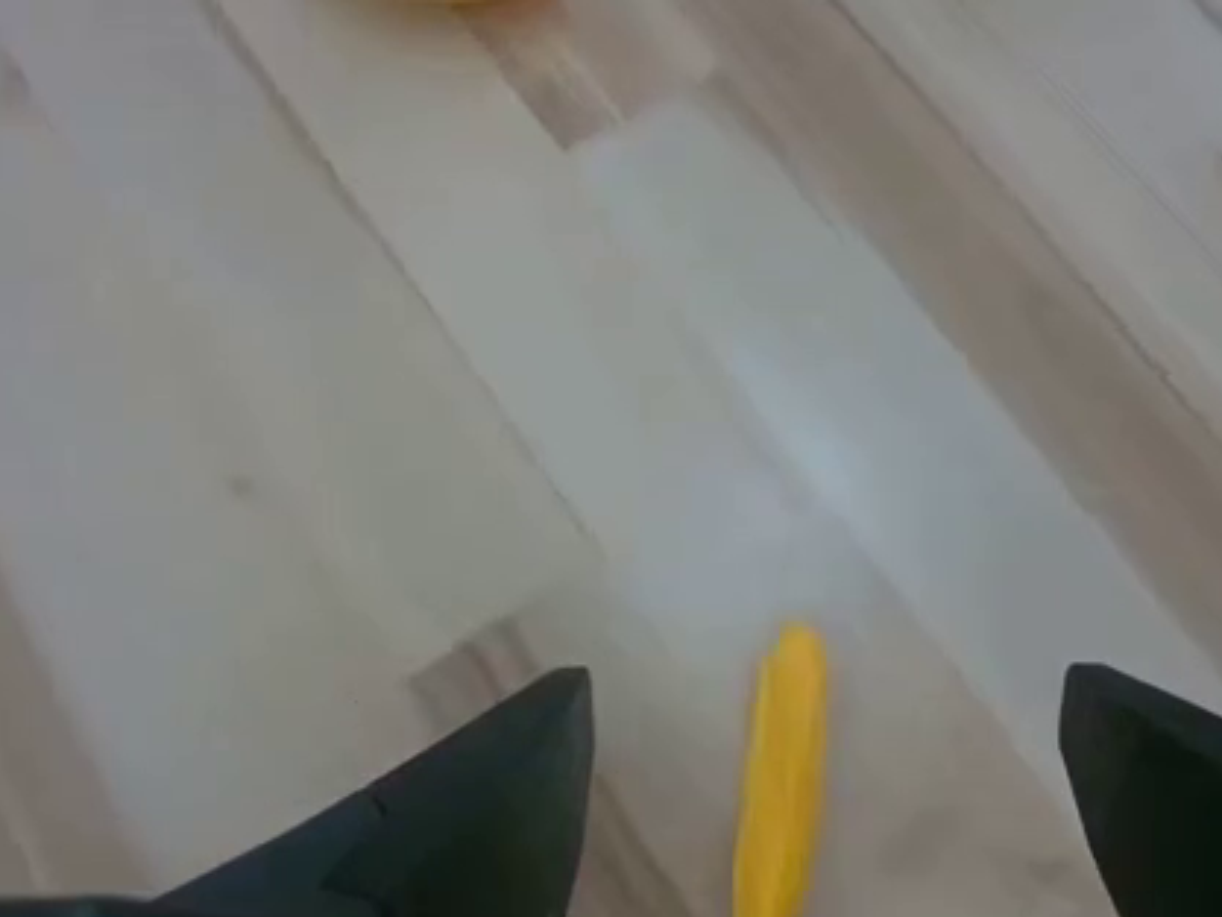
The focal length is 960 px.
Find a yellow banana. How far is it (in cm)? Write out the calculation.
Pixel: (780, 810)
Endpoints: (742, 822), (815, 830)
Apparent span = sqrt((815 - 742)^2 + (830 - 822)^2) = 73 px
True span: about 1.3 cm
Depth = focal length * true span / apparent span = 960 * 1.3 / 73 = 17.1 cm
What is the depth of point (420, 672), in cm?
17.9
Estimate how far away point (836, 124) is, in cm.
21.8
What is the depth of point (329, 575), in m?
0.182
